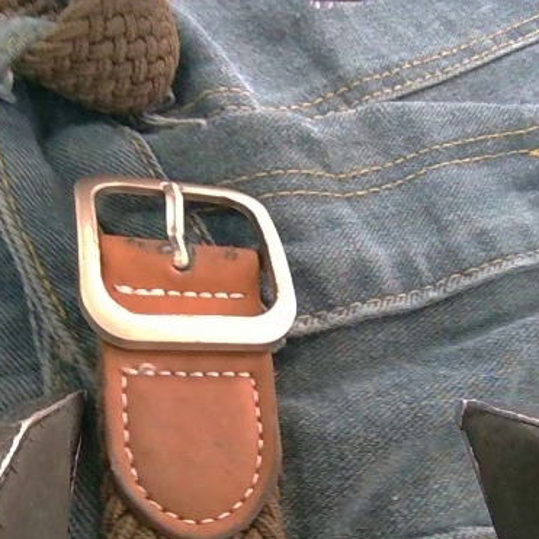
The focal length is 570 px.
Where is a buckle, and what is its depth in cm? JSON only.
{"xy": [138, 331], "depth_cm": 10.3}
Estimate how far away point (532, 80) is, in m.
0.192
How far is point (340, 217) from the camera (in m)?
0.145
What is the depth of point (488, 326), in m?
0.144
